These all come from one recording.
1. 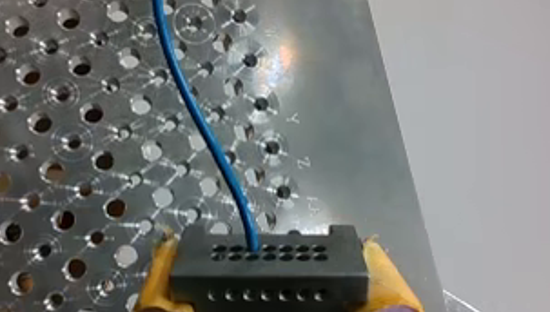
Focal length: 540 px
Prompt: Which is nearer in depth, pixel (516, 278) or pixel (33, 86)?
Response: pixel (33, 86)

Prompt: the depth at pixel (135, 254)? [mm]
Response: 219

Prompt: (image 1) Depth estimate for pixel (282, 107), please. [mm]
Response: 243

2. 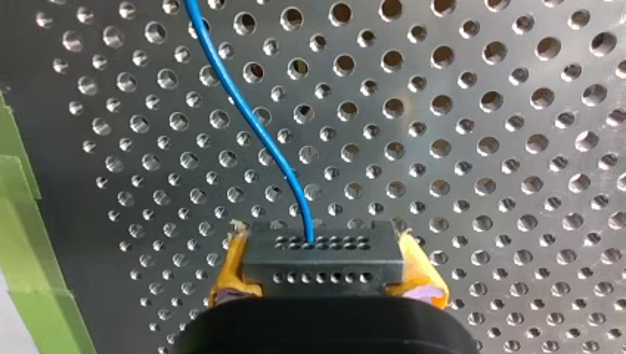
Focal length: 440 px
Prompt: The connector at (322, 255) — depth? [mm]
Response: 120

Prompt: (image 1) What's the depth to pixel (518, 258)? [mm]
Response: 275

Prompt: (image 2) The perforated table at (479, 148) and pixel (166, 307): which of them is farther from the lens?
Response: pixel (166, 307)

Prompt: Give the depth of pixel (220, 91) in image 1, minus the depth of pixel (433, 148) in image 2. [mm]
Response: 32

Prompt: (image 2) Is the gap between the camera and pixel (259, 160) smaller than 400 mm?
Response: yes

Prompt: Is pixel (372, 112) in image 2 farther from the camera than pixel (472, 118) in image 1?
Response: no

